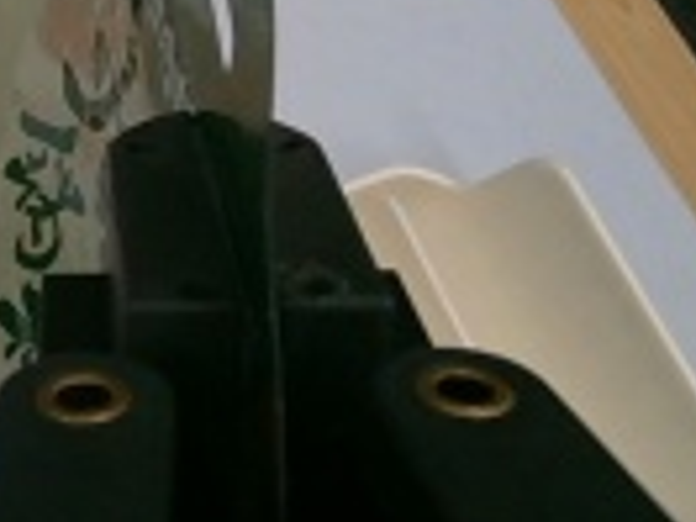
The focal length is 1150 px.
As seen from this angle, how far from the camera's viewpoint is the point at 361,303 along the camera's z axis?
0.265 ft

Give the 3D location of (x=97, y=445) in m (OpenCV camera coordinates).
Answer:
(-0.014, 0.011, 0.066)

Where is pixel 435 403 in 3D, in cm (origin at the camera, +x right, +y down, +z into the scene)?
(0.5, 0.8, 7.3)

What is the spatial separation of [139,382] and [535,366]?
0.999ft

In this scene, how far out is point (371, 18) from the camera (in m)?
0.45

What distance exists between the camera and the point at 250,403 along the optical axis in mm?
80

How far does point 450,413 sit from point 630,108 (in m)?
0.47

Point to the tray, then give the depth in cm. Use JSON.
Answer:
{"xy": [551, 313], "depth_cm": 35.9}

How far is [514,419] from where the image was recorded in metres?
0.07

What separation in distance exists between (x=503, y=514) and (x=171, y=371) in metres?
0.03

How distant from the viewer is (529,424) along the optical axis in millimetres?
73

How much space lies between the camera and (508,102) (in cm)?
47.1

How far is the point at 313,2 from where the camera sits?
44.0cm

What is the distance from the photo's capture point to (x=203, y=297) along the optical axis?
80 millimetres
